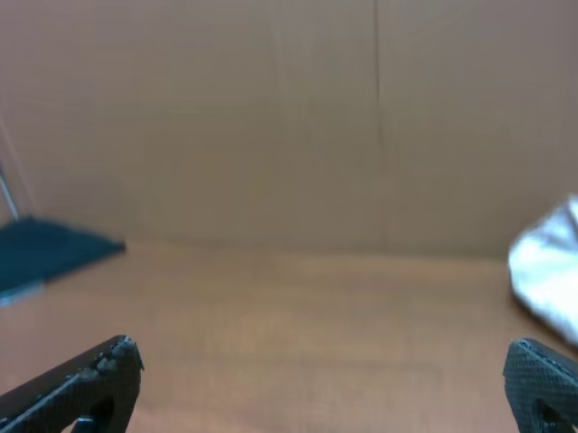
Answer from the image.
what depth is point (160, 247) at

That's 79.0 cm.

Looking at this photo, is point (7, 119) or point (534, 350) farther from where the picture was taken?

Point (7, 119), by depth.

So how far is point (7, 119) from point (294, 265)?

Looks like 68.4 cm.

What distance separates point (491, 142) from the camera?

I'd say 52.4 cm.

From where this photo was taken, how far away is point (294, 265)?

Maybe 64.3 cm.

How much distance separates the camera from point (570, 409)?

About 6.8 cm from the camera.

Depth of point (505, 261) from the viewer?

57.0 cm or so.

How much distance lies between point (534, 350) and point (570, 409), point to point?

~1.4 cm

